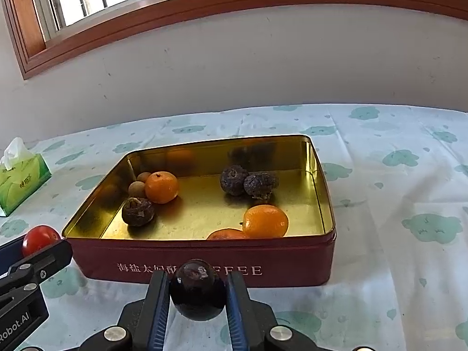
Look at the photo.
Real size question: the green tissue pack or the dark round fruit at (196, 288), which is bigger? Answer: The green tissue pack.
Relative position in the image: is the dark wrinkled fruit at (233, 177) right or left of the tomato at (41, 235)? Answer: Right.
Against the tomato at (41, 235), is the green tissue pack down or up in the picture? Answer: Up.
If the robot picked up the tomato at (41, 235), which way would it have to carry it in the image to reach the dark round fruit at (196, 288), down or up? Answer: Down.
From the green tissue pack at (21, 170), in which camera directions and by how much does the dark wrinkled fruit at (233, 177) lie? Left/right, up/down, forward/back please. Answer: Right 366 millimeters, down 33 millimeters and back 130 millimeters.
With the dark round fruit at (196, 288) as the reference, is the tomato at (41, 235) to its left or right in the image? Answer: Left.
